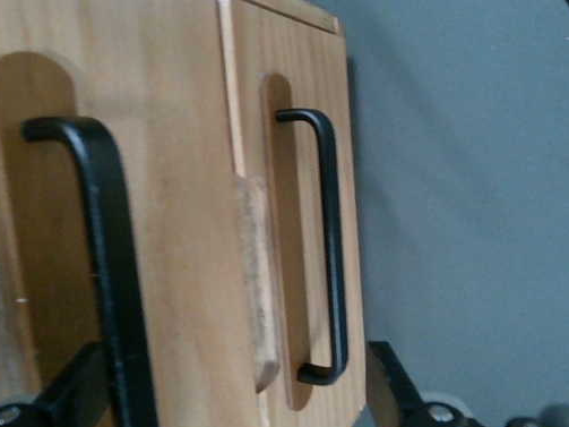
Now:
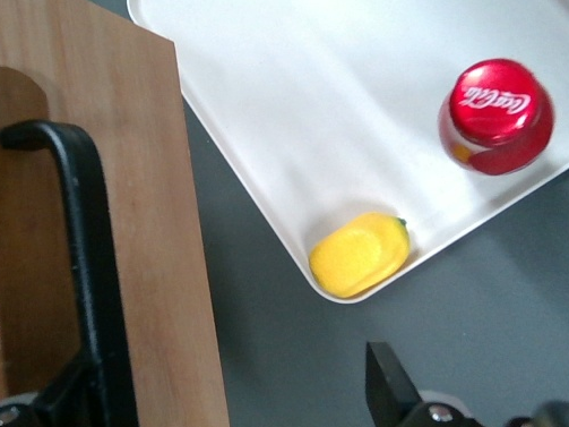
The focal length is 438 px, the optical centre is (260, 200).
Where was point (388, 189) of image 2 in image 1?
out of view
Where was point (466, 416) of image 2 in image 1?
on the gripper
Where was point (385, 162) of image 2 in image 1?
out of view
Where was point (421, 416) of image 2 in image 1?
on the gripper
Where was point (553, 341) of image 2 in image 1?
out of view
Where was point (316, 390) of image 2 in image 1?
out of view
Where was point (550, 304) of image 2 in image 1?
out of view
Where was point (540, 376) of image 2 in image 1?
out of view
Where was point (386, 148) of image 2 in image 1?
out of view
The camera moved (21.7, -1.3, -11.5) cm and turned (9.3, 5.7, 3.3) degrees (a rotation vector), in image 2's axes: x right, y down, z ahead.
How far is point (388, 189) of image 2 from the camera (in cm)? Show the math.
Same point in image 1: out of view, so can't triangulate
Estimated depth ≈ 34.8 cm
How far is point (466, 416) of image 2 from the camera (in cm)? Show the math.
Same point in image 1: it moves with the camera, so can't triangulate
Estimated depth ≈ 9.6 cm
